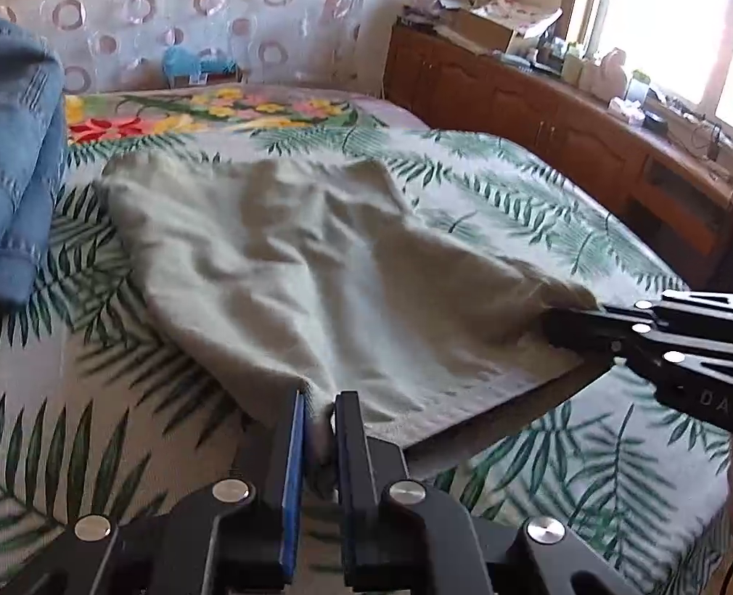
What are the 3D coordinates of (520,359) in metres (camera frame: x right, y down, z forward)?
(0.067, 0.026, 0.186)

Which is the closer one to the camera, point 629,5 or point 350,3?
point 629,5

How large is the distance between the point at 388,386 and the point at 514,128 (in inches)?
64.20

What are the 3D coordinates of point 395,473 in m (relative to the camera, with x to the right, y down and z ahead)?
(0.007, 0.036, 0.088)

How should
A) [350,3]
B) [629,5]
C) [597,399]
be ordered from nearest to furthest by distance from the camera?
[597,399] < [629,5] < [350,3]

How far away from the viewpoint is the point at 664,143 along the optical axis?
1179mm

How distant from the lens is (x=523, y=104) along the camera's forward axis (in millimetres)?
1484

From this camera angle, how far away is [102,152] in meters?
0.328

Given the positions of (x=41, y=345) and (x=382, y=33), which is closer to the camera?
(x=41, y=345)

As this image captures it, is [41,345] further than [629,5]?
No

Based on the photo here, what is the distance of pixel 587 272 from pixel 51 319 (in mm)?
367

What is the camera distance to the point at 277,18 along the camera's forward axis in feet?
5.649

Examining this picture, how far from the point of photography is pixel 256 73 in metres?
1.850

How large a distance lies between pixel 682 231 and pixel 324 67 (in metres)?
1.698

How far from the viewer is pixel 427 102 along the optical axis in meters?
1.927

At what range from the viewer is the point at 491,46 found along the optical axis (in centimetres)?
160.1

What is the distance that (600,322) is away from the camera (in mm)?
165

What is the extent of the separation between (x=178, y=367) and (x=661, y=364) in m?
0.197

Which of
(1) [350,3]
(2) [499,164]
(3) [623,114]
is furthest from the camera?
(1) [350,3]

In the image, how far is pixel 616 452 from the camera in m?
0.204

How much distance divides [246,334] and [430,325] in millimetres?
82

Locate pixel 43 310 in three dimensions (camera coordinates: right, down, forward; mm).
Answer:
(-168, 7, 192)

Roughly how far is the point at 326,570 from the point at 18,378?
0.159m
